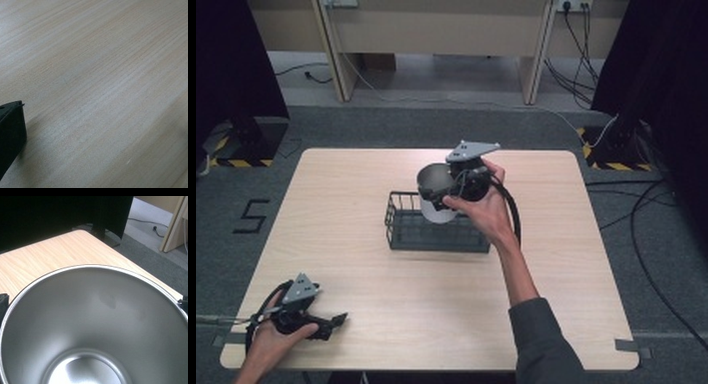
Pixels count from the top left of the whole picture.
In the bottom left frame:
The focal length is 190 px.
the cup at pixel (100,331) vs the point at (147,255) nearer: cup at pixel (100,331)
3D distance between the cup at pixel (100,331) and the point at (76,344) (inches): 0.7
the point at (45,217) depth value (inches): 39.4
